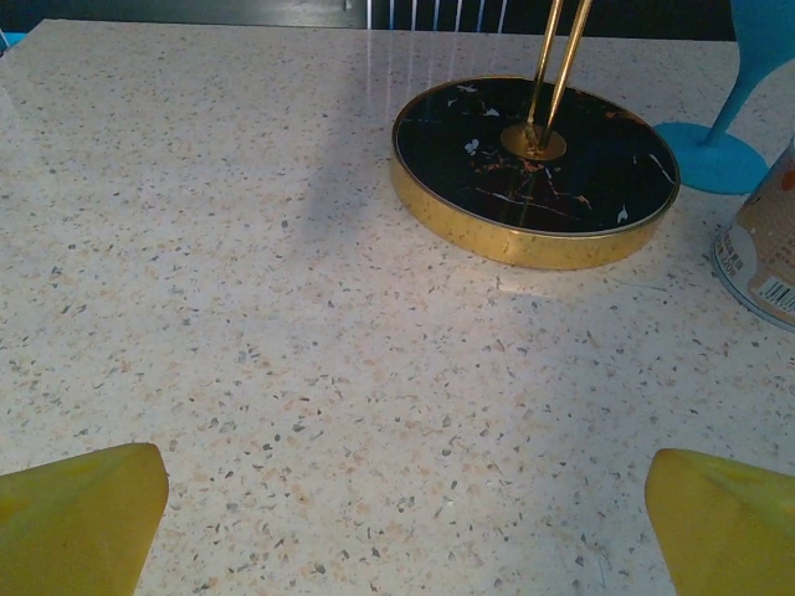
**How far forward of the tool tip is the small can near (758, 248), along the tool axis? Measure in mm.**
131 mm

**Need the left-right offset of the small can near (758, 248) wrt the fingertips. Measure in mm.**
154 mm right

